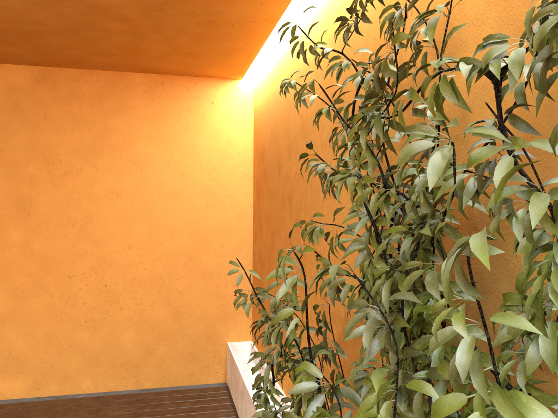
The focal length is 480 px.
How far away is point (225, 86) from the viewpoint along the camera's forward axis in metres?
4.74

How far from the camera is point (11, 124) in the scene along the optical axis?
4306 mm

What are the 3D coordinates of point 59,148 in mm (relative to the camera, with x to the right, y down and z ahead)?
(-2001, -553, 4398)

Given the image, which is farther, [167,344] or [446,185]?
[167,344]

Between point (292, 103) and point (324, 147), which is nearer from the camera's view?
point (324, 147)

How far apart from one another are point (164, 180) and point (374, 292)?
381 cm

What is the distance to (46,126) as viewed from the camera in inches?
172

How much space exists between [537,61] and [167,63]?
3932 millimetres

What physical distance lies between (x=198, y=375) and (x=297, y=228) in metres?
2.32

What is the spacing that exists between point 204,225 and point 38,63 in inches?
81.0

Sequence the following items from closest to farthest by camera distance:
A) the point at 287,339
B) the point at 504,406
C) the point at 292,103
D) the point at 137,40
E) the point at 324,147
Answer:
the point at 504,406 < the point at 287,339 < the point at 324,147 < the point at 292,103 < the point at 137,40

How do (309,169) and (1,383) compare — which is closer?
(309,169)

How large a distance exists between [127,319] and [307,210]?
2.48 m

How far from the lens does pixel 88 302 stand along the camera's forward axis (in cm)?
448

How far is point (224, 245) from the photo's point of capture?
4.76 metres

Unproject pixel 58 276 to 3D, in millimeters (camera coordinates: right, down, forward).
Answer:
(-2019, 615, 4416)

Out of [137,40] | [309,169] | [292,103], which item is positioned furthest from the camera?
[137,40]

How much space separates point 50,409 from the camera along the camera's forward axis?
13.5ft

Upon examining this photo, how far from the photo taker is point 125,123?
4.53 metres

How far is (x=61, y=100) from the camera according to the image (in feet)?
14.4

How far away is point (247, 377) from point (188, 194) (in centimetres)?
179

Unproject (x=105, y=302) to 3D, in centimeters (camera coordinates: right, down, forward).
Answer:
(-162, 88, 451)

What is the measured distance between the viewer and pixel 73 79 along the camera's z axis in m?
4.41
